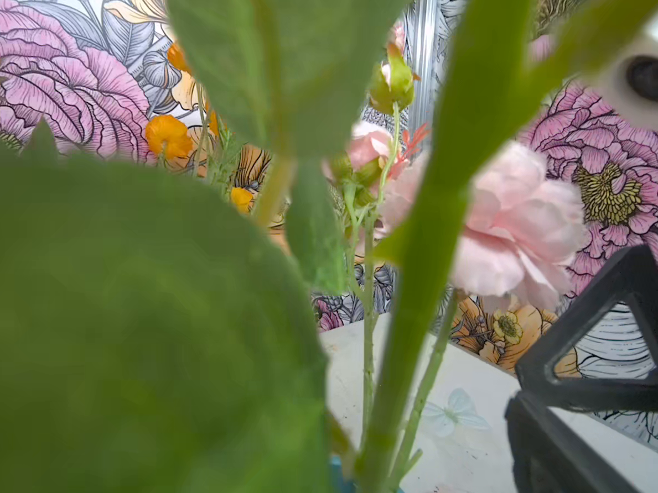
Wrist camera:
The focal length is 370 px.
Input: In the actual world, point (565, 317) is how far from point (655, 80)? Use cm. Format: JSON
Output: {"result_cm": 8.9}
Input: Farther one, point (639, 132) or point (544, 291)? Format: JSON
Output: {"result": "point (639, 132)"}
Input: Tell me the distance between the camera and point (568, 169). Use cm. Format: JSON
Output: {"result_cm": 60.4}
Input: Judge whether point (655, 80) lies more than 27 cm away from the camera. Format: JSON
Output: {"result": false}
Input: Is point (149, 87) more than 100 cm from where the picture was taken? Format: JSON
Output: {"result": false}
Input: Find the depth of point (44, 40). Use cm. Format: JSON
Output: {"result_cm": 44.7}
